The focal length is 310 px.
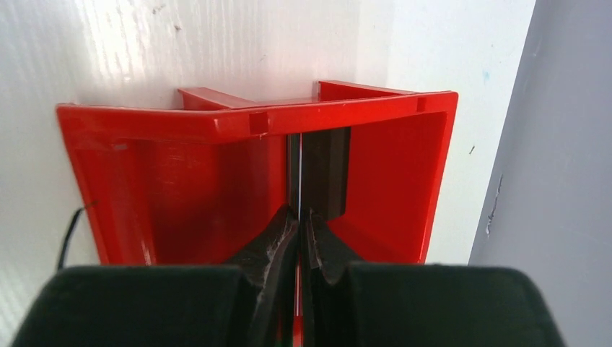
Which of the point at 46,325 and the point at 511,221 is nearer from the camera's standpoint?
the point at 46,325

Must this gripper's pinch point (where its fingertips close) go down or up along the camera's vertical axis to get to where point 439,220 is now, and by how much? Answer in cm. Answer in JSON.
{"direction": "down", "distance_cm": 4.1}

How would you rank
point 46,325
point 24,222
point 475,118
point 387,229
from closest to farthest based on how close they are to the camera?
1. point 46,325
2. point 24,222
3. point 387,229
4. point 475,118

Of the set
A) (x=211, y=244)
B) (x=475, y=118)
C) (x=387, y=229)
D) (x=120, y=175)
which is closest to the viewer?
(x=120, y=175)

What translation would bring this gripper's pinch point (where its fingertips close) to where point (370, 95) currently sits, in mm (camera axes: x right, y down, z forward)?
(38, -59, 18)

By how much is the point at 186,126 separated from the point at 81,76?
0.263 feet

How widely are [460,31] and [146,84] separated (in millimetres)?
269

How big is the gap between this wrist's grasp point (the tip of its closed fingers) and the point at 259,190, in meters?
0.055

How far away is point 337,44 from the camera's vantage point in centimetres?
20.7

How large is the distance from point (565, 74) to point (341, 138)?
33.5cm

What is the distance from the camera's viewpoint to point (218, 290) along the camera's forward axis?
32mm

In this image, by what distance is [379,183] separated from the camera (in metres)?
0.208

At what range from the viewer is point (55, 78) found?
0.422 feet

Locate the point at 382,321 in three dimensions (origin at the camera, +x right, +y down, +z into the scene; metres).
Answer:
(0.008, 0.014, 0.030)

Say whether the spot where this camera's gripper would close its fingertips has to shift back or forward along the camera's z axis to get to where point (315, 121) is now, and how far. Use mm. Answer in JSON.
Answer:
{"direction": "back", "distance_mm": 39}

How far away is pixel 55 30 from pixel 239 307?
0.484 ft

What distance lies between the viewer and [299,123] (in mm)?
107

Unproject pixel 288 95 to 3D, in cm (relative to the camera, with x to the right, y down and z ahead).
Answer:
(-1.0, -4.9, 19.7)

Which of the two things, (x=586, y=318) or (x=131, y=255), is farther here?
(x=586, y=318)

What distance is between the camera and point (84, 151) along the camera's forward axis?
4.55 inches

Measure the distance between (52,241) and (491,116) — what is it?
1.393 ft

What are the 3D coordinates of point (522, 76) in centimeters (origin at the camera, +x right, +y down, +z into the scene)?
(27.5, -12.0, 38.6)

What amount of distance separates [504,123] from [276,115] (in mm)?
409

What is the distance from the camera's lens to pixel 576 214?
382 mm

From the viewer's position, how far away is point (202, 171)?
174 mm

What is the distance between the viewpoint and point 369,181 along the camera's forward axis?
0.216 metres

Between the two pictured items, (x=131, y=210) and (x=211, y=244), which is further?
(x=211, y=244)
